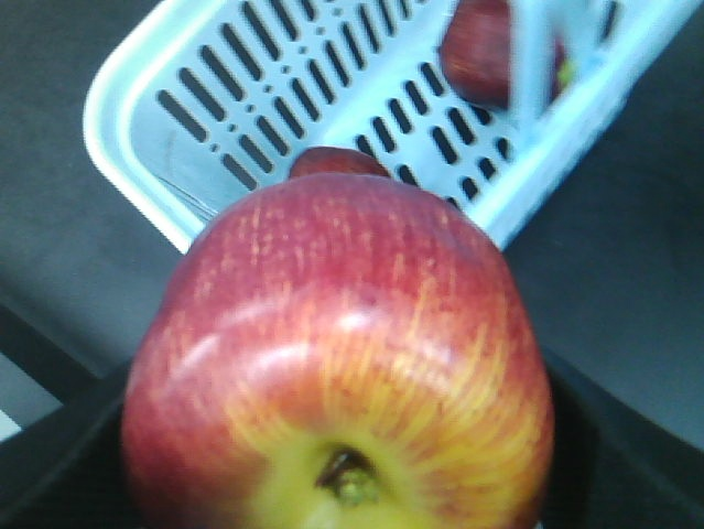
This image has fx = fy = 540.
- Nearer to camera: pixel (285, 101), or pixel (148, 209)?
= pixel (148, 209)
- Calculate the distance from pixel (285, 101) to pixel (99, 29). (in mm)
= 267
- From this vantage point, how far off is pixel (372, 234) in mm?
= 89
- Which is farther out, pixel (21, 352) or pixel (99, 29)?
= pixel (99, 29)
- Which of these two is further from the camera: pixel (634, 273), pixel (76, 118)?
= pixel (76, 118)
- Between pixel (76, 118) and pixel (21, 352), how far is it in mm?
= 200
